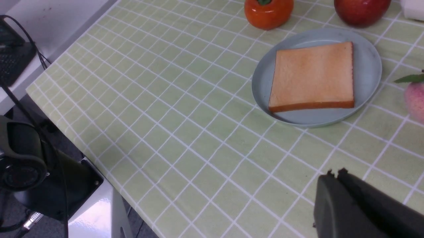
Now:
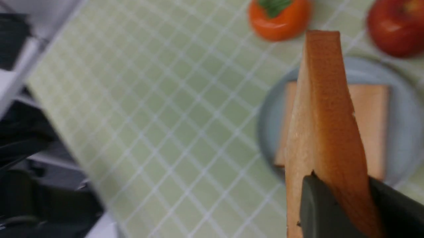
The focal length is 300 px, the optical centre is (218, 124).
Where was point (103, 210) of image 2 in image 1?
[102, 179]
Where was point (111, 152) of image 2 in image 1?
[113, 130]
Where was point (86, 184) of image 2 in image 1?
[85, 160]
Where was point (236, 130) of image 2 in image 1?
[232, 95]
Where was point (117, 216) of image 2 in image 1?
[116, 181]
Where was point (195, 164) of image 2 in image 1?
[196, 125]
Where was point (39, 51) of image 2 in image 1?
[43, 67]
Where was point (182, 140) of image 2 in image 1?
[184, 110]
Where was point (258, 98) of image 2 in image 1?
[251, 70]
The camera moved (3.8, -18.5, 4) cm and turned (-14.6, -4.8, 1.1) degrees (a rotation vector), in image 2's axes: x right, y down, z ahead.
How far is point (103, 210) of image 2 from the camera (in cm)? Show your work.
In image 1: (102, 179)
Lens distortion: small
Corrected for the turn = (102, 179) rotated by (14.6, 4.8, -1.1) degrees = (132, 103)
Shift in y = 103 − 210 = -107 px
Pixels from centre = 103 − 124 = -21 px
Depth = (focal length × move down − pixels from centre × move ahead) ÷ shift = (300 × (-18.5) − (-21) × 4) ÷ (-107) = (-5550 − (-84)) ÷ (-107) = -5466 ÷ (-107) = 51.1 cm
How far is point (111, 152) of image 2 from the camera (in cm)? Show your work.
In image 1: (113, 130)
Lens distortion: small
Corrected for the turn = (113, 130) rotated by (14.6, 4.8, -1.1) degrees = (138, 55)
Shift in y = 55 − 152 = -97 px
Pixels from centre = 55 − 124 = -69 px
Depth = (focal length × move down − pixels from centre × move ahead) ÷ shift = (300 × (-18.5) − (-69) × 4) ÷ (-97) = (-5550 − (-276)) ÷ (-97) = -5274 ÷ (-97) = 54.4 cm
